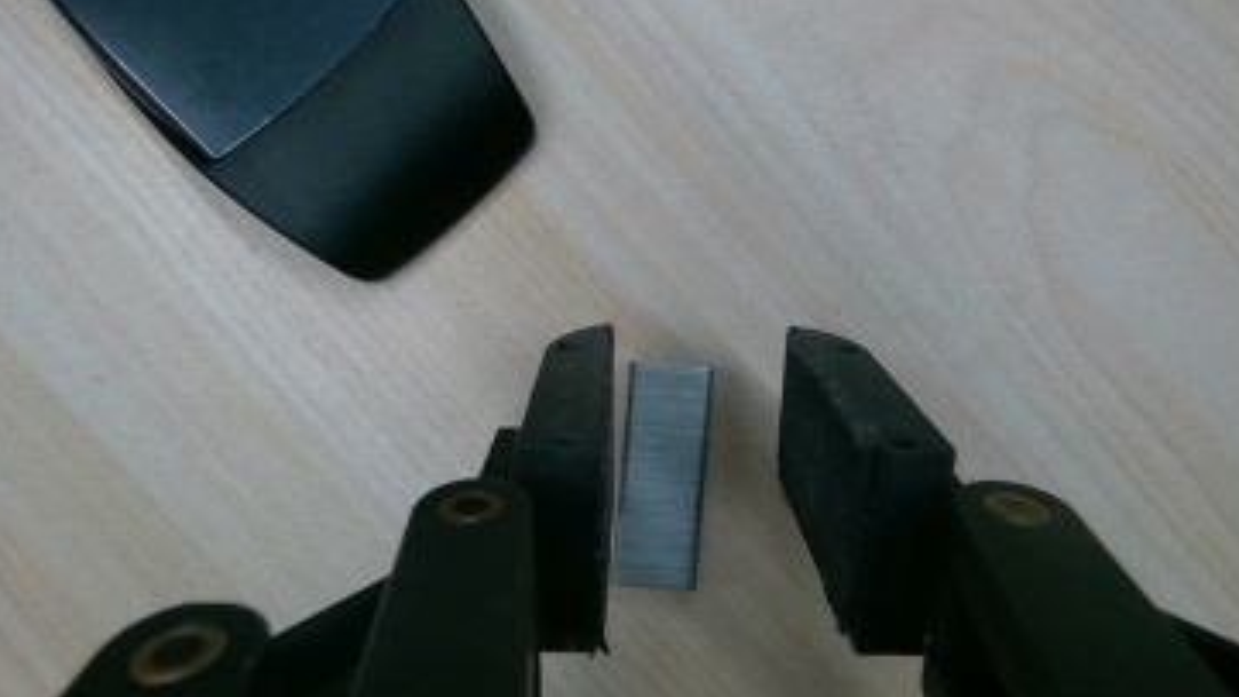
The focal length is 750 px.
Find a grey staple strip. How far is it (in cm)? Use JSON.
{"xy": [667, 420], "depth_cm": 9.3}
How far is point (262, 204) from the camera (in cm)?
11.0
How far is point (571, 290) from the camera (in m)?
0.12
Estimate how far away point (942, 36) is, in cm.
12.2
